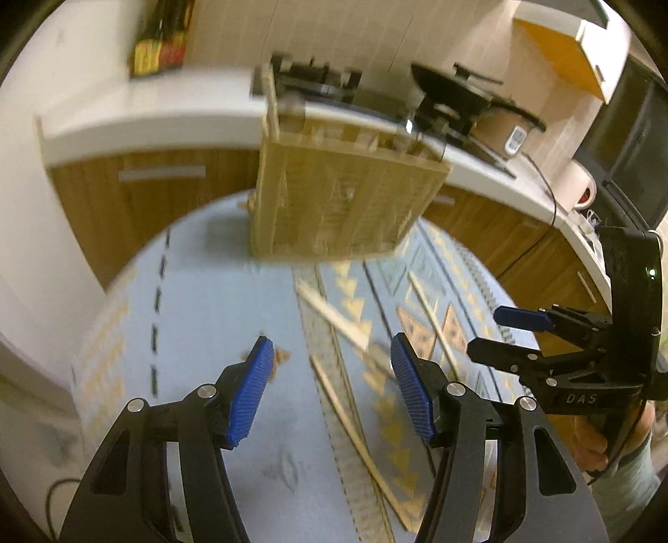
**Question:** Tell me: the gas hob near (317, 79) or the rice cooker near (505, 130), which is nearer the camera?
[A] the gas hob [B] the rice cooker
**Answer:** A

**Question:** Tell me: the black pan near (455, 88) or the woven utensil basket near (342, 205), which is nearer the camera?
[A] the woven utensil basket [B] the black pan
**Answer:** A

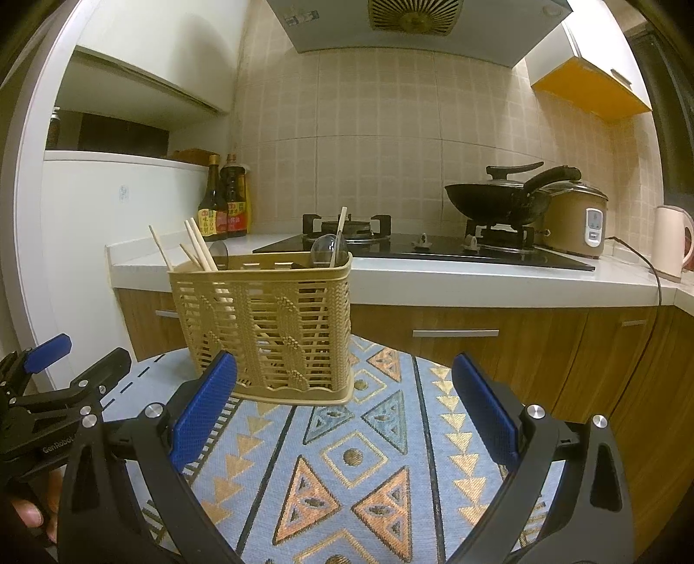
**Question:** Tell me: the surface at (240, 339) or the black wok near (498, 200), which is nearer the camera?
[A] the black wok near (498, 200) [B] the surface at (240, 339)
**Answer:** B

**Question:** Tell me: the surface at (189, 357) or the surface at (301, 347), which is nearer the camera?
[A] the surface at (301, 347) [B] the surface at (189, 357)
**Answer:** A

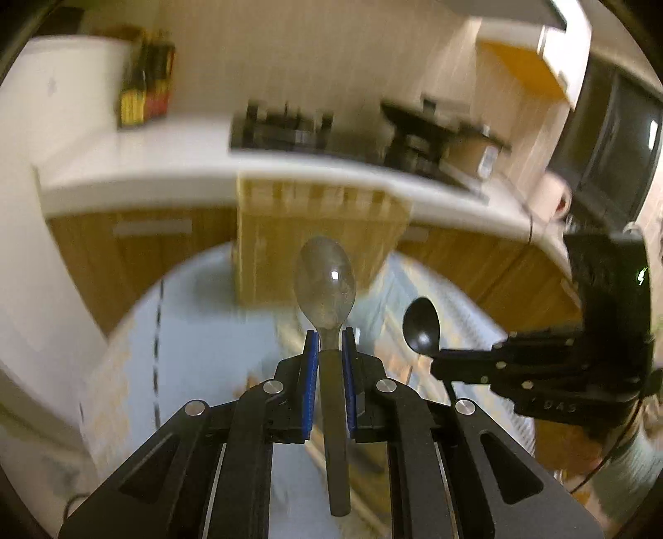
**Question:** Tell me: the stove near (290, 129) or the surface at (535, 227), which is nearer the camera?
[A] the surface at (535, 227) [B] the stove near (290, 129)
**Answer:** B

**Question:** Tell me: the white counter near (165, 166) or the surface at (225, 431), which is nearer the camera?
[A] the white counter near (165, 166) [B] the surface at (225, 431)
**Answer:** B

